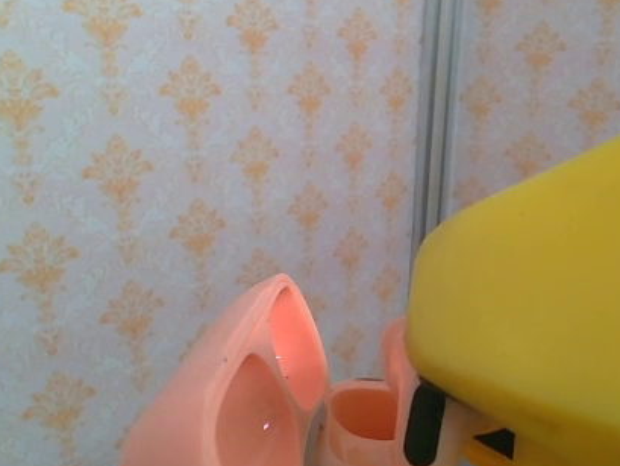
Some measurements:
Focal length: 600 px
<question>Where along the depth axis is the point at (87, 460), counting from the camera?
Options: 53.2 centimeters | 31.8 centimeters</question>
<answer>53.2 centimeters</answer>
<question>From this vantage point, how far off is the point at (15, 152)?
Options: 5.2 centimeters | 45.4 centimeters | 22.1 centimeters | 10.8 centimeters</question>
<answer>45.4 centimeters</answer>
<question>Tell me the depth offset from the point at (32, 35) to the point at (134, 278).
Options: 8.7 centimeters | 4.1 centimeters | 18.6 centimeters | 39.7 centimeters</question>
<answer>8.7 centimeters</answer>
<question>Which lies at a shorter distance from the camera: the point at (440, 251) or the point at (125, 384)?
Options: the point at (125, 384) | the point at (440, 251)</question>
<answer>the point at (440, 251)</answer>
